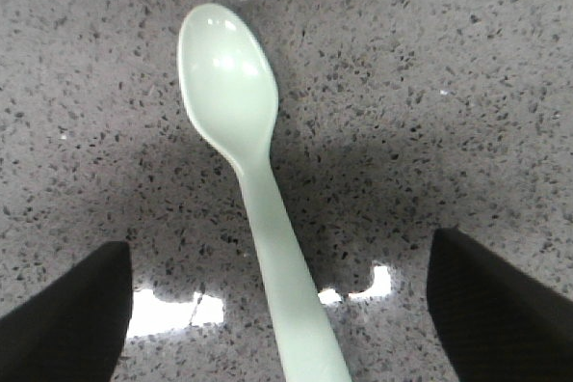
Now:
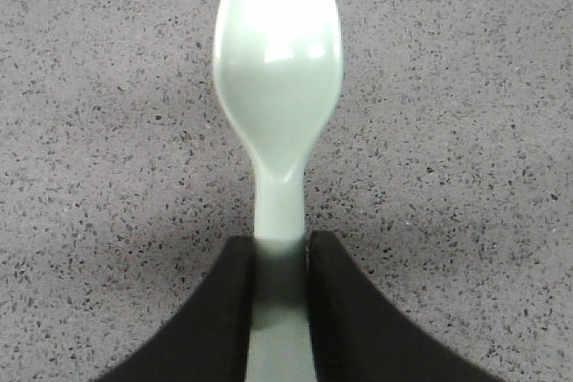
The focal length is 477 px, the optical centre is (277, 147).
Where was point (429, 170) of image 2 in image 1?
[470, 21]
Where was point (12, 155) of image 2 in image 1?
out of view
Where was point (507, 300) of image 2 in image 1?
[565, 182]
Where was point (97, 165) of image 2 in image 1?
[24, 35]
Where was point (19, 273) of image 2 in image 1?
out of view
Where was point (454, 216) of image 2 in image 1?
[501, 81]
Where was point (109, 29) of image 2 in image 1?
out of view
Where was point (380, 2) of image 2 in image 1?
out of view
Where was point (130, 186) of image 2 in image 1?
[72, 62]
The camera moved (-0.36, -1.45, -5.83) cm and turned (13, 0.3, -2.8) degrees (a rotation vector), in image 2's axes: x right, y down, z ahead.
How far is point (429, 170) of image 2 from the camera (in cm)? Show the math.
Same point in image 1: (470, 21)
Lens distortion: small
With the camera's turn undone = (470, 21) rotated by (-13, -0.3, 2.8) degrees = (464, 141)
Shift in x = 464 - 429 = 35 px
Pixels from centre = 464 - 277 = 187 px
Depth = (focal length * move right - pixels from centre * move ahead) / shift = (477 * (-0.36) - 187 * (-5.83)) / 35 = (-171.72 - (-1090.21)) / 35 = 918.49 / 35 = 26.2 cm
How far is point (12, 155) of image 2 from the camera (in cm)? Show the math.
Same point in image 1: out of view, so can't triangulate
Estimated depth ~ 24.8 cm
